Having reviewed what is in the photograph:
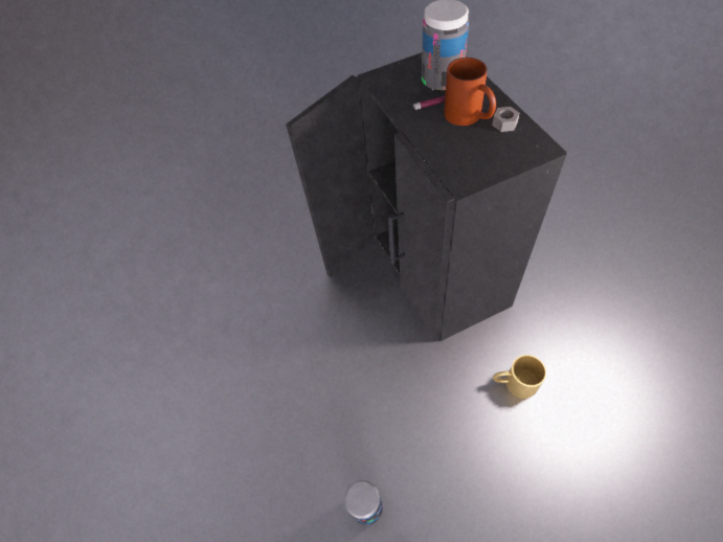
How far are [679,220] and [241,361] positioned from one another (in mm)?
1247

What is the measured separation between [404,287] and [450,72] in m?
0.57

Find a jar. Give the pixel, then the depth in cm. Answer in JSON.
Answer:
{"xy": [443, 40], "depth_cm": 81.3}

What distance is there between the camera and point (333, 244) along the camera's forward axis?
4.003 feet

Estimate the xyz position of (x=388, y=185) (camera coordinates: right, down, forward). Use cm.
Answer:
(6.4, -20.0, 112.3)

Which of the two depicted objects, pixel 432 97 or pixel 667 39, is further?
pixel 667 39

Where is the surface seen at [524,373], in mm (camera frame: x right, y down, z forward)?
(383, 239, 1107)

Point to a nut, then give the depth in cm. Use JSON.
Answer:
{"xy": [505, 118], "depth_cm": 84.2}

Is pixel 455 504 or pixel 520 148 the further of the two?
pixel 455 504

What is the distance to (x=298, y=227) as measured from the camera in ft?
4.65

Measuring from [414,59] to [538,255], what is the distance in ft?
2.06

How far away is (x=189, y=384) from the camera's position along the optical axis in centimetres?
117.4

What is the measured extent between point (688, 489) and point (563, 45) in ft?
5.10

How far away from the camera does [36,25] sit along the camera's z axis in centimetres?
219.7

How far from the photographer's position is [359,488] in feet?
2.94

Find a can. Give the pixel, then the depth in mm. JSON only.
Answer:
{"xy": [363, 502], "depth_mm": 880}

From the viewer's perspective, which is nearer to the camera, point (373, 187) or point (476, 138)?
point (476, 138)

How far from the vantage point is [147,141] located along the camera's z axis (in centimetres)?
169.1

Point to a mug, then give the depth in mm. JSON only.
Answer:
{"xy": [467, 92], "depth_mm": 788}

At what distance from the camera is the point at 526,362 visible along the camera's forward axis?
1.08 m

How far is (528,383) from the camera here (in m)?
1.09
